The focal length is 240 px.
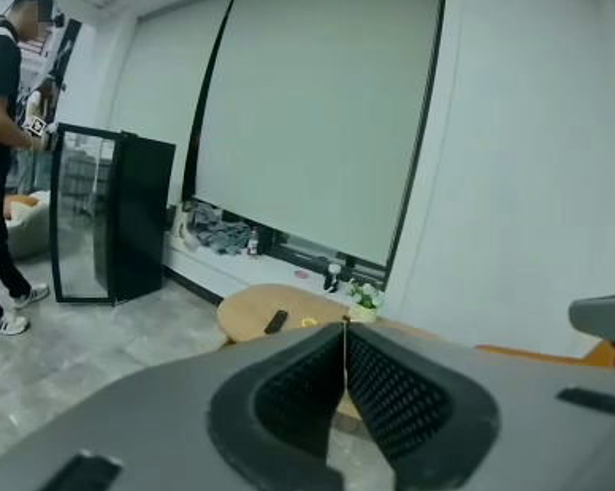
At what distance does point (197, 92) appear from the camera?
1.716 metres

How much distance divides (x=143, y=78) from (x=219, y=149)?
1.584 metres

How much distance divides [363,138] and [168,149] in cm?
126.5

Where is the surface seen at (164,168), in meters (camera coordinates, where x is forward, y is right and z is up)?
(1.433, -0.966, 0.474)

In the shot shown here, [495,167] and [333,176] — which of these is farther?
[333,176]

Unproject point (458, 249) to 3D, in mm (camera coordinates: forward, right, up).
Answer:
(1029, 732, -41)

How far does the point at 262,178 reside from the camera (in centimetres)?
160.1

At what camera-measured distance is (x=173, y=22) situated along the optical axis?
1727mm

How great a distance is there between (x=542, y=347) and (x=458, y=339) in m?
0.522

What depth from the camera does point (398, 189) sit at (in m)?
1.232

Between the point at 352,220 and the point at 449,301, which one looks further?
the point at 352,220

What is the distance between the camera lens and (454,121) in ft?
2.963

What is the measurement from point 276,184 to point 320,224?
1.347 feet

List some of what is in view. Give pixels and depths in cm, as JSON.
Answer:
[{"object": "table", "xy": [255, 311], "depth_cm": 99.9}]

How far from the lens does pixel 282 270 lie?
162.2 cm

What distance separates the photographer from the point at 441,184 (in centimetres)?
99.9

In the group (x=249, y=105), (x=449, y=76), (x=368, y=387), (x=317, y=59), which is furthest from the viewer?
(x=249, y=105)

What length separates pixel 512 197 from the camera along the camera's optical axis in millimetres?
871
